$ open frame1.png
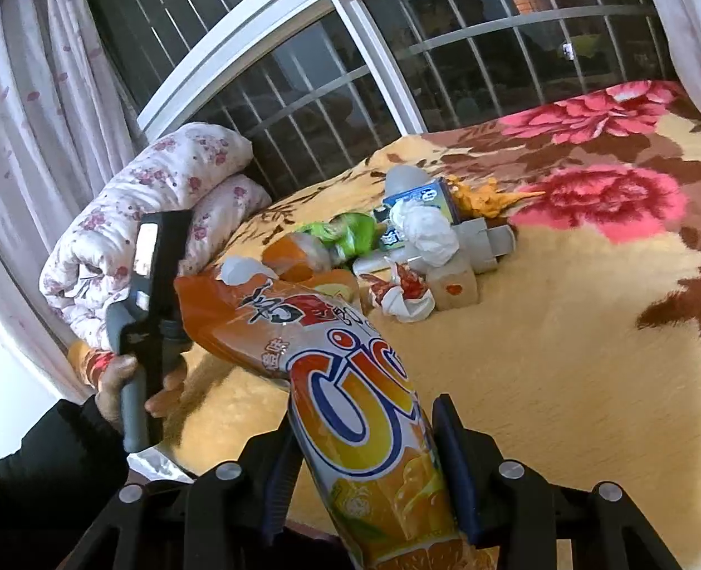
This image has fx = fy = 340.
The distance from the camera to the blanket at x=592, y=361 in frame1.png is 14.9 cm.
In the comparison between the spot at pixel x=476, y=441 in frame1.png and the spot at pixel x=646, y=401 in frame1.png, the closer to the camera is the spot at pixel x=476, y=441 in frame1.png.
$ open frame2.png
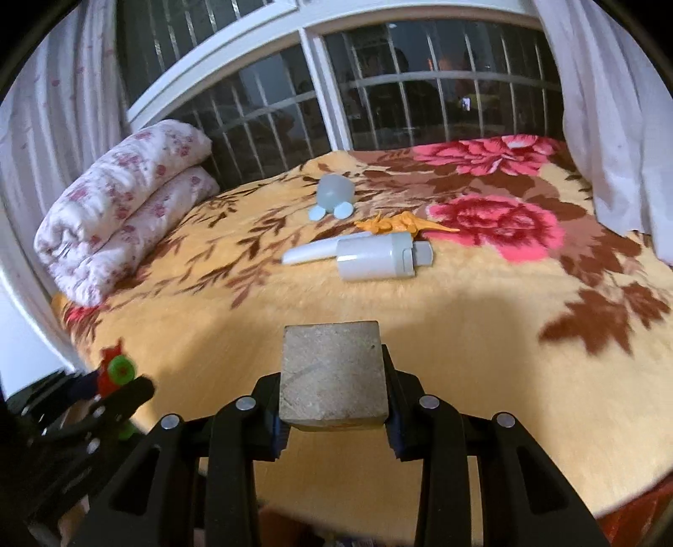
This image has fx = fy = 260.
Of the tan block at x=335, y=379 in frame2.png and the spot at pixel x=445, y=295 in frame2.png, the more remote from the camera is the spot at pixel x=445, y=295 in frame2.png.
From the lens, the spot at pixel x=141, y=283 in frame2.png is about 42.9 cm away.
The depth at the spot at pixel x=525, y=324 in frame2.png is 16.4 cm.
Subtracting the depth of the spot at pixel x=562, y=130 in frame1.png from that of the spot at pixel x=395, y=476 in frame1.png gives -36.2 cm.
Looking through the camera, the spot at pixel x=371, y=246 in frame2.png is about 25.4 cm away.
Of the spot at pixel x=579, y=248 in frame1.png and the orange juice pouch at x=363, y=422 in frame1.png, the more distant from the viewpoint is the spot at pixel x=579, y=248 in frame1.png.
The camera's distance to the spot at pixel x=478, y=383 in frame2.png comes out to 14.2 cm.
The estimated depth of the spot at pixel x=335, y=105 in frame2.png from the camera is 53.0 cm.
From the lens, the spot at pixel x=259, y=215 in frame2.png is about 48.2 cm away.
